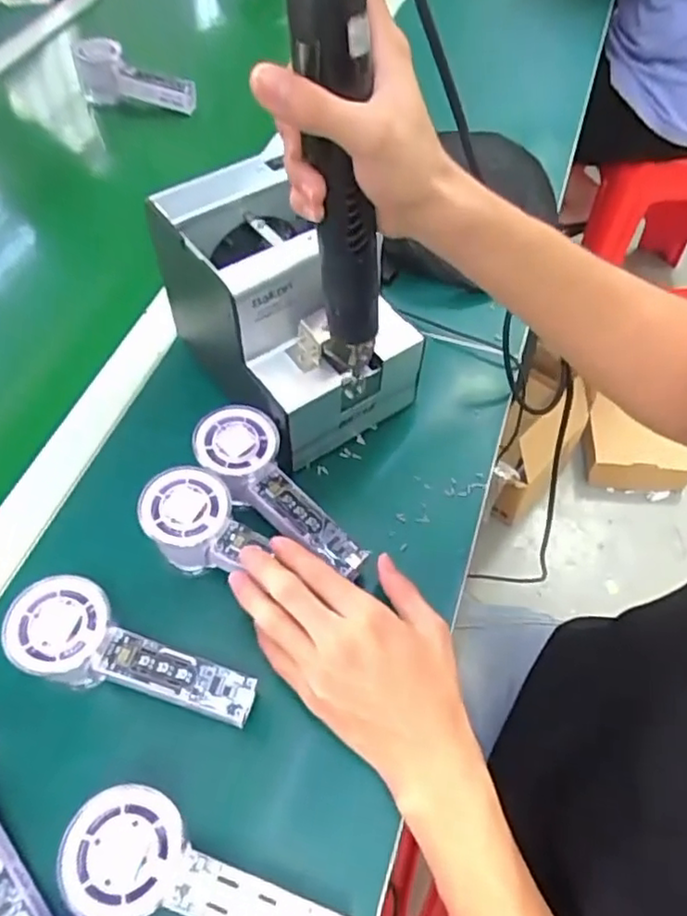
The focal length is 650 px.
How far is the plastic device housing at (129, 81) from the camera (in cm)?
80.4
